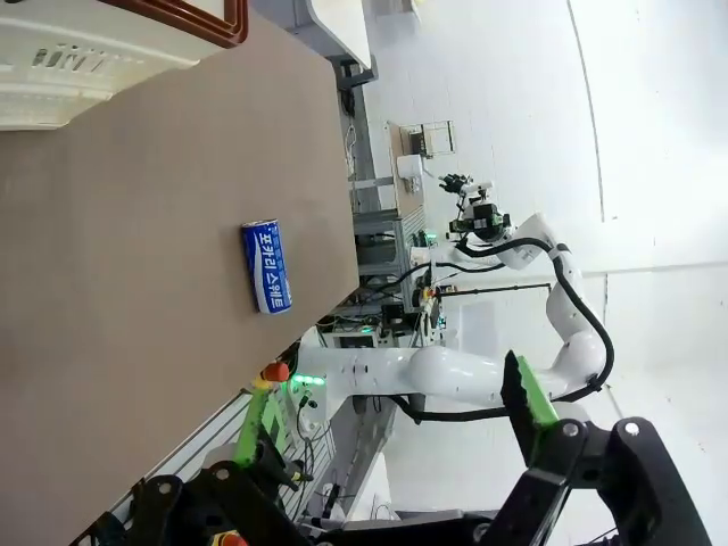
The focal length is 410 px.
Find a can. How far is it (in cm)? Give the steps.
Position in the image: (267, 267)
Endpoints: (258, 221), (274, 314)
Span in the image = √((274 − 258)² + (314 − 221)²) = 94 px
Real span ≈ 13.4 cm
Depth = focal length × real span / span in the image = 410 × 13.4 / 94 = 58.4 cm
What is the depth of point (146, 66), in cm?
21.1
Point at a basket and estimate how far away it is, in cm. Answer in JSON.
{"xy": [92, 51], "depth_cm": 16.4}
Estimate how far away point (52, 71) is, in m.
0.16
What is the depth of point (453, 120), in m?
3.80
